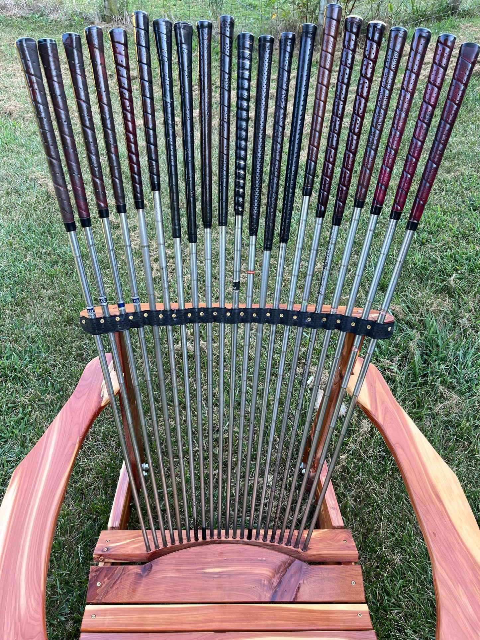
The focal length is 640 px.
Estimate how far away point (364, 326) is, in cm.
96.2
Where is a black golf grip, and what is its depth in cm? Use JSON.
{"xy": [297, 127], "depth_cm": 85.2}
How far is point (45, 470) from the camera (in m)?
0.970
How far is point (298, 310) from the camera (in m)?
0.978
